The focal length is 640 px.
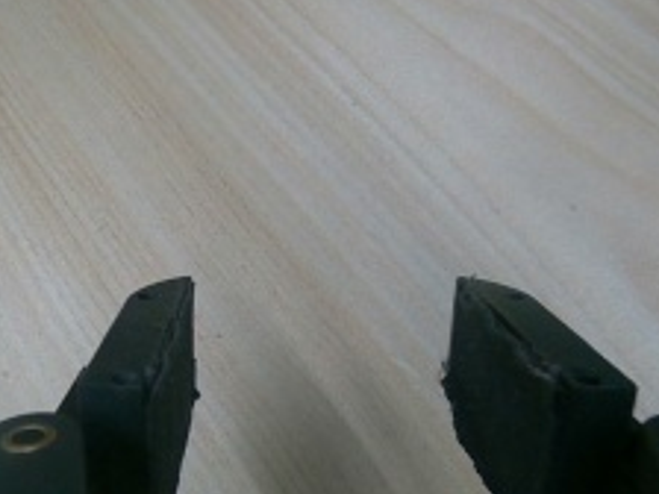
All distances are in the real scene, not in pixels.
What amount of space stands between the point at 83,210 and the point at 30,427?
0.296 feet

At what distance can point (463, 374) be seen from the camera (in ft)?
0.311

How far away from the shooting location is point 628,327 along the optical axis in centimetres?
13.5

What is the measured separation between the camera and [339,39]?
166mm

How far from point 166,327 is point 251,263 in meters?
0.061

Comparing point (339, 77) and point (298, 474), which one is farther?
point (339, 77)

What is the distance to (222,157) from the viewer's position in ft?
0.501

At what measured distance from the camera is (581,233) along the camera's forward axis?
0.472ft

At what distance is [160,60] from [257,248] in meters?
0.060

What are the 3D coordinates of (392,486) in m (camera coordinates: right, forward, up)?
(0.012, 0.123, -0.046)

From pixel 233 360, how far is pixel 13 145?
0.264 ft

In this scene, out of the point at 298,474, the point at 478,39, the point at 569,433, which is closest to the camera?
the point at 569,433

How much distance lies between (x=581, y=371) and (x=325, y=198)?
8.5cm

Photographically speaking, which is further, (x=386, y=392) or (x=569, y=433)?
(x=386, y=392)

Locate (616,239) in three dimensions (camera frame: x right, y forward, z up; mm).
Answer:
(61, 143, 1)

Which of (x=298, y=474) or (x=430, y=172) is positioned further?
(x=430, y=172)

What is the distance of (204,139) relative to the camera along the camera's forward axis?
15.5 cm

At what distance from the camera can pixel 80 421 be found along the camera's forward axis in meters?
0.068

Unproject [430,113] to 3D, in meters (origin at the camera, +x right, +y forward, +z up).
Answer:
(0.024, 0.157, 0.032)

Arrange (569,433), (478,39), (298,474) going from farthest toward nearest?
(478,39)
(298,474)
(569,433)

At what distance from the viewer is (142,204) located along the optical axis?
0.148 metres

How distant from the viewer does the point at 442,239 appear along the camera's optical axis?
0.472 ft

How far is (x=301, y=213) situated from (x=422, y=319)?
0.036m
